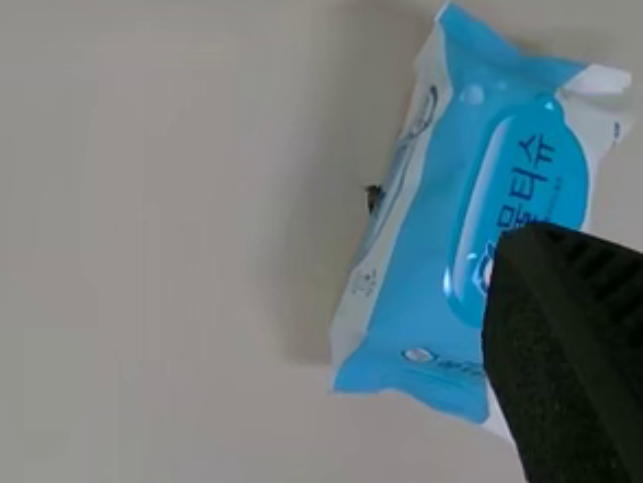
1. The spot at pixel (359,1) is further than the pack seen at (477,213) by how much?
around 51 mm
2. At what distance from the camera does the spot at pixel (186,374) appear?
around 320 mm
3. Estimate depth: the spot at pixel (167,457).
around 316 mm
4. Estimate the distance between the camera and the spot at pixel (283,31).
around 337 mm
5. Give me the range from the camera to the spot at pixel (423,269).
around 295 mm
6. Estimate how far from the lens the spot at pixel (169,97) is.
around 323 mm
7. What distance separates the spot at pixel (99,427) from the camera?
around 309 mm
